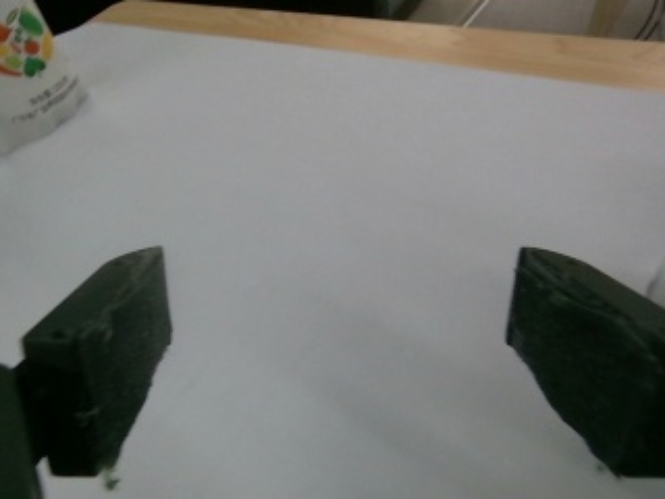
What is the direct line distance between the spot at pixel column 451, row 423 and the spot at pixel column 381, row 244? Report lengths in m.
Straight line: 0.087 meters.
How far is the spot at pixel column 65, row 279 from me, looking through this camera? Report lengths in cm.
About 23.9 centimeters.
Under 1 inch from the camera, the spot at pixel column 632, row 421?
no
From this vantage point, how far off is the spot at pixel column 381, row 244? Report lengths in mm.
Close to 219 millimeters.
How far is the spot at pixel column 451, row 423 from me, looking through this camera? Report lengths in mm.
Depth: 164 millimeters.
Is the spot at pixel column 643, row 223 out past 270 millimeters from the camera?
no
